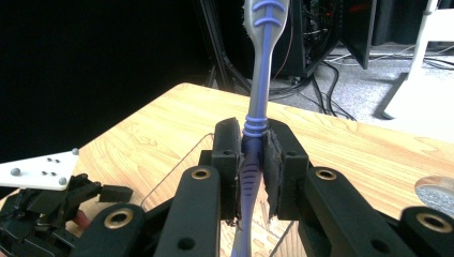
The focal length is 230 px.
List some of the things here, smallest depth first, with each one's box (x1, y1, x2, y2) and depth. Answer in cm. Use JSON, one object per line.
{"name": "white chair", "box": [383, 0, 454, 120], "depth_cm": 122.7}
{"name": "black computer case", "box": [217, 0, 377, 77], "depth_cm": 158.1}

